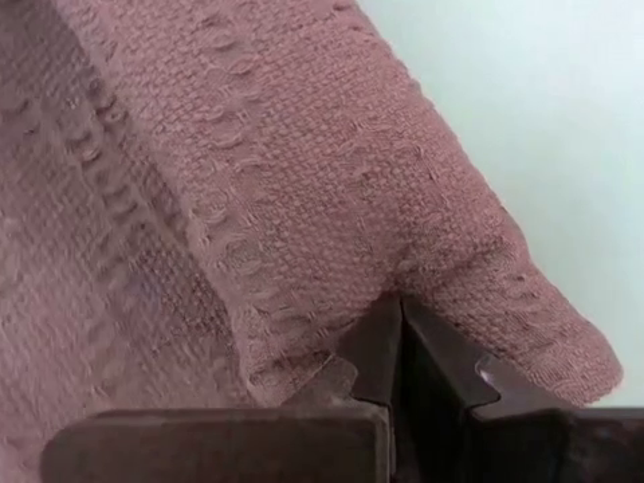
Compute the depth of the spot at [169, 279] in camera coordinates.
12.1cm
what depth is the spot at [485, 419] at
5.2cm
What's the camera depth reading for the spot at [452, 144]?
10.2cm
